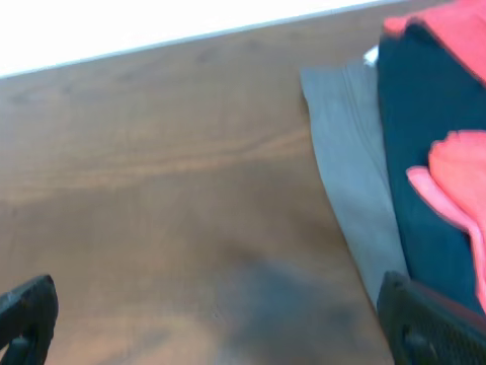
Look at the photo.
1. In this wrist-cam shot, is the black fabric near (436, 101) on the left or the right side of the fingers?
right
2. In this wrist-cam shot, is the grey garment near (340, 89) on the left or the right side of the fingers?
right
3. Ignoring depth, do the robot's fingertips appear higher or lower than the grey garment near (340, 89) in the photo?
lower
